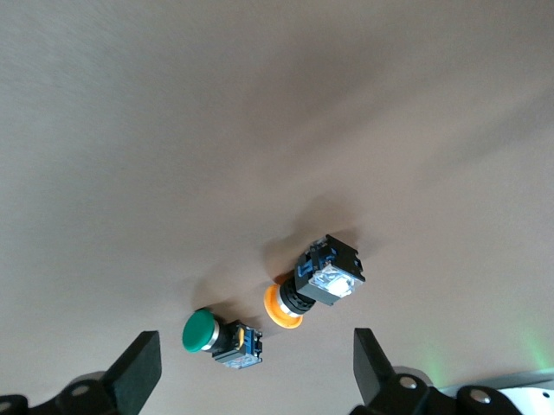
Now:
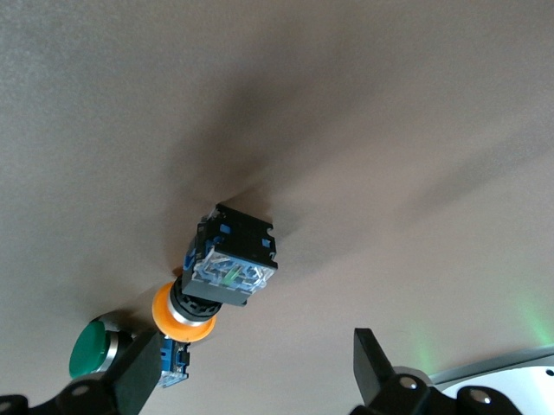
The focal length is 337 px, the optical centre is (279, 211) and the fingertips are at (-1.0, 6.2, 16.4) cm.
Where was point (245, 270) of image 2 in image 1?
[344, 280]
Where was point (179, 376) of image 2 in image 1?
[255, 359]
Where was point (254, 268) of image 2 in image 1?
[350, 279]
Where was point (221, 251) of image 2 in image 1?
[334, 265]
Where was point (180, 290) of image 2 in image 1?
[293, 290]
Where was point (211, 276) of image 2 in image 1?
[321, 282]
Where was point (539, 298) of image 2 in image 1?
[539, 325]
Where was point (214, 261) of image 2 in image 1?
[327, 272]
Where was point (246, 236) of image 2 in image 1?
[345, 257]
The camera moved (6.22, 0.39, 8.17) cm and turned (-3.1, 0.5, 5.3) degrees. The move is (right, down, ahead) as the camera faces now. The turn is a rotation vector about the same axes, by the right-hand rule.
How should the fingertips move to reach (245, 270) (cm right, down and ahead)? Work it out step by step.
In image 1: (344, 280)
Lens distortion: small
With the camera's turn undone = (344, 280) rotated by (3.1, -0.5, -5.3) degrees = (346, 255)
Shift in x = 346 - 245 = 101 px
Pixels from centre = 346 - 279 = 67 px
Depth = (focal length · move right - pixels from centre · move ahead) / shift = (337 · 6.22 - 67 · 8.17) / 101 = (2096.14 - 547.39) / 101 = 1548.75 / 101 = 15.3 cm
Right of the camera = (x - centre x) · depth / focal length = (245 - 279) · 15.3 / 337 = -1.5 cm
Down from the camera = (y - centre y) · depth / focal length = (270 - 211) · 15.3 / 337 = 2.7 cm
From the fingertips = (right, down, depth) - fingertips = (-1.5, 2.7, 15.3) - (-1.0, 6.2, 16.4) = (-0.5, -3.5, -1.1) cm
Between the fingers? no
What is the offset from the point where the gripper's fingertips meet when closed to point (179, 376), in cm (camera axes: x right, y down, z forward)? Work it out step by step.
In image 1: (255, 359)
Lens distortion: small
With the camera's turn undone = (255, 359) rotated by (3.1, -0.5, -5.3) degrees = (265, 339)
Shift in x = 265 - 179 = 86 px
Pixels from centre = 265 - 279 = -14 px
Depth = (focal length · move right - pixels from centre · move ahead) / shift = (337 · 6.22 - (-14) · 8.17) / 86 = (2096.14 - (-114.38)) / 86 = 2210.52 / 86 = 25.7 cm
Right of the camera ≈ -7.7 cm
Down from the camera ≈ 12.8 cm
From the fingertips = (right, down, depth) - fingertips = (-7.7, 12.8, 25.7) - (-1.0, 6.2, 16.4) = (-6.7, 6.6, 9.3) cm
Between the fingers? no
